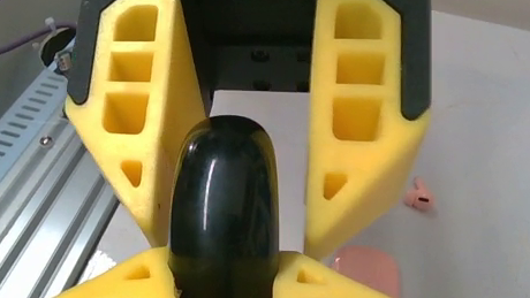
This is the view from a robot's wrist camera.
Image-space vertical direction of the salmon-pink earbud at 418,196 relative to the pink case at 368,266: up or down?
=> up
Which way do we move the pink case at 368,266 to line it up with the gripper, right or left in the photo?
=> left
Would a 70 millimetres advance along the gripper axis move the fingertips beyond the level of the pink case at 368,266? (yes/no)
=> no
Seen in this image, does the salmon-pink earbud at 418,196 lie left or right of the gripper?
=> right
